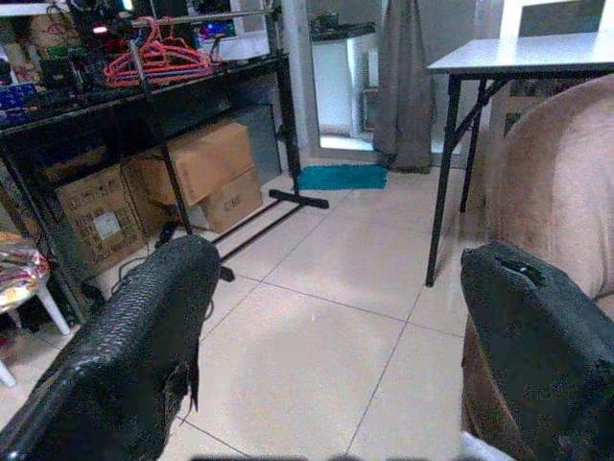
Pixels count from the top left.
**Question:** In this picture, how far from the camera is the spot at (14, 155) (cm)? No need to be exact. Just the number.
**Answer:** 100

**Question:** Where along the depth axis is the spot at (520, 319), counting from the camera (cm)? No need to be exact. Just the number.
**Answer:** 7

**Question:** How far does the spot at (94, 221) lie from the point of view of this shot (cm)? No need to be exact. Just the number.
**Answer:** 149

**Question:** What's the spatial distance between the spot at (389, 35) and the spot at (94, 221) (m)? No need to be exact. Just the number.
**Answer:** 1.49

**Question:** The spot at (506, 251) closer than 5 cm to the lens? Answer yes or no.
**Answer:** no

